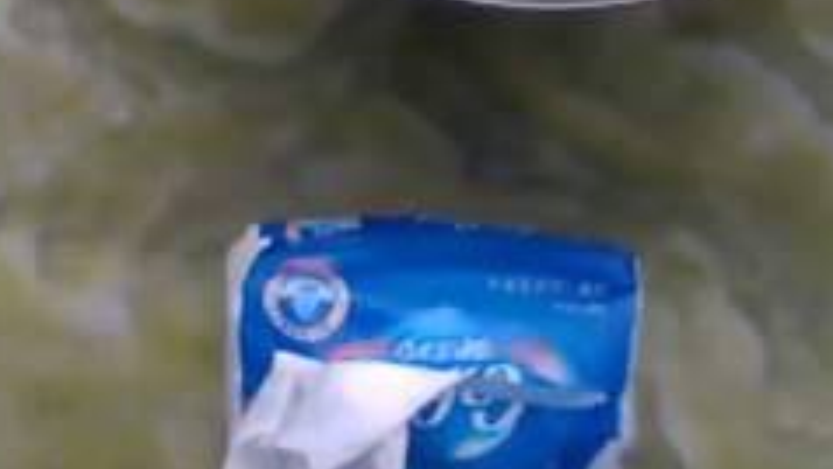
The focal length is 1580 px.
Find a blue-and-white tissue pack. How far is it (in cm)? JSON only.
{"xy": [432, 337], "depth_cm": 55.5}
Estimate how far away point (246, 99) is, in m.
0.590
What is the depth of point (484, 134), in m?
0.586
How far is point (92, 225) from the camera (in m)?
0.598
